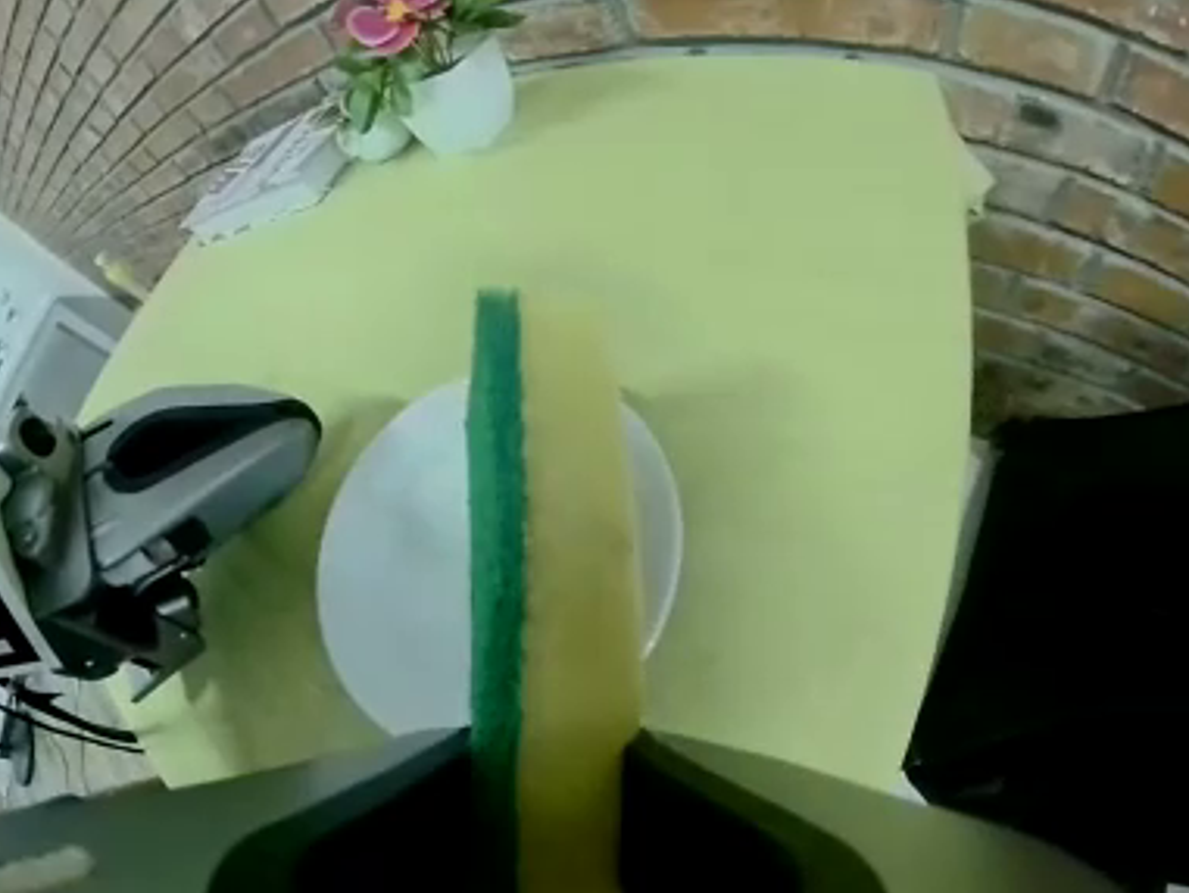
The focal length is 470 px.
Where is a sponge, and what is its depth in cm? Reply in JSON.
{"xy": [553, 579], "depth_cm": 9.7}
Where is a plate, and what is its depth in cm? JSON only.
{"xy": [394, 541], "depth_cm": 19.6}
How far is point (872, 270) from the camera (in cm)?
17.2
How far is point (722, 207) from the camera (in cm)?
21.0
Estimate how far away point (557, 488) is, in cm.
10.2
